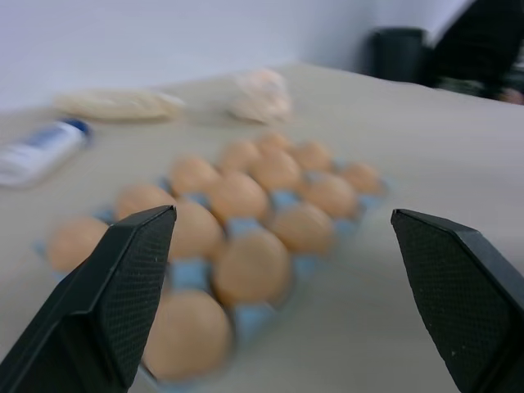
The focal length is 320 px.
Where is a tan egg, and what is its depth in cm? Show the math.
Pixel: (74, 241)
Opposite edges: (54, 270), (89, 217)
Apparent size = sqrt((89 - 54)**2 + (270 - 217)**2) = 64 px
True size ~ 3.7 cm
Depth = focal length * true size / apparent size = 320 * 3.7 / 64 = 18.5 cm
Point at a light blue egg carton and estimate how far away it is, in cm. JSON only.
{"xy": [190, 273], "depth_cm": 17.8}
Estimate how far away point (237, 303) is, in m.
0.167
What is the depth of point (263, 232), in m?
0.197
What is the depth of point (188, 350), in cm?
14.5
